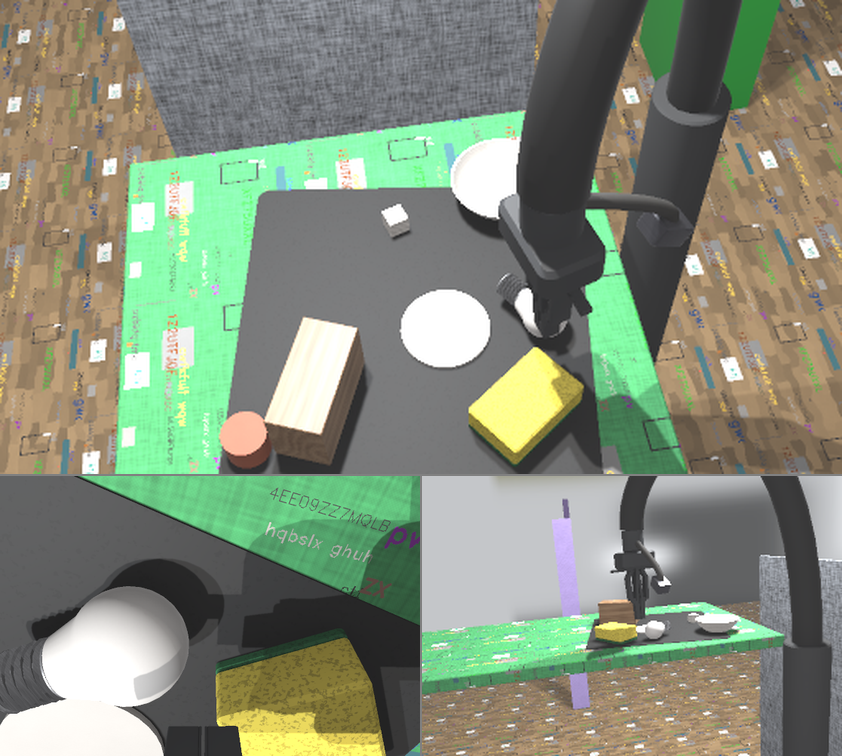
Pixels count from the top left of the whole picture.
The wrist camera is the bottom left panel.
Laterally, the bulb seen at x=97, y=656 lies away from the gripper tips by 0.034 m left.
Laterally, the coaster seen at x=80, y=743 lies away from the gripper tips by 0.066 m left.
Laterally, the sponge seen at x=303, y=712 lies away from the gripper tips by 0.038 m right.
